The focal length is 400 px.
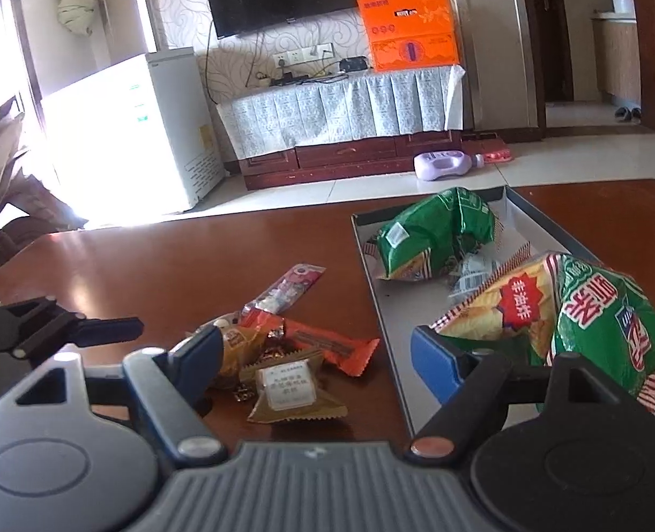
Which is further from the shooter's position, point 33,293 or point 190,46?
point 190,46

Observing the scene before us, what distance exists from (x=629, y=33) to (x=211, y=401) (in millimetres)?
3549

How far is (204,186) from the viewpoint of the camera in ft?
7.227

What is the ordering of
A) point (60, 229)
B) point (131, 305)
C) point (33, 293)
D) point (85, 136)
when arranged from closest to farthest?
1. point (131, 305)
2. point (33, 293)
3. point (60, 229)
4. point (85, 136)

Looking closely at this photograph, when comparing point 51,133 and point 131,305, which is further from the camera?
point 51,133

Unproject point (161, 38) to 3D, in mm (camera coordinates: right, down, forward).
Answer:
(-1114, -1508, 2188)

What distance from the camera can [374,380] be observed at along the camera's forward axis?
0.264 metres

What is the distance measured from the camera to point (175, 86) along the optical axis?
1.910 meters

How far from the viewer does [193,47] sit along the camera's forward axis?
209.5 cm

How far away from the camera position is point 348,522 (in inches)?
1.78

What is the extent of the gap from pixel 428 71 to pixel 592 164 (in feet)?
3.154

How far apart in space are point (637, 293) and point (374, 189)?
68.37 inches

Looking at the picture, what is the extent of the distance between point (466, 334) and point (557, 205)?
1.086 ft

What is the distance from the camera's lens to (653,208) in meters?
0.360

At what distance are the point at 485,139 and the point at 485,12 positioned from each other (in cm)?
74.3

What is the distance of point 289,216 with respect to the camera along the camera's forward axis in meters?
0.542

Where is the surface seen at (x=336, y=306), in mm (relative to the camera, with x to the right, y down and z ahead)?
(8, 35, 347)

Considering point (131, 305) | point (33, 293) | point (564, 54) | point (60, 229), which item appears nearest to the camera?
point (131, 305)

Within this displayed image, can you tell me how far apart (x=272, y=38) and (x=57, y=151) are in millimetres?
1533

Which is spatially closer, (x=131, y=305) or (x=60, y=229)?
(x=131, y=305)

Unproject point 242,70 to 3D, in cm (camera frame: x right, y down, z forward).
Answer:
(-53.0, -120.5, 222.5)

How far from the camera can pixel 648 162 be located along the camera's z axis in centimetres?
153.5

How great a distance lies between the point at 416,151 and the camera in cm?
188.5
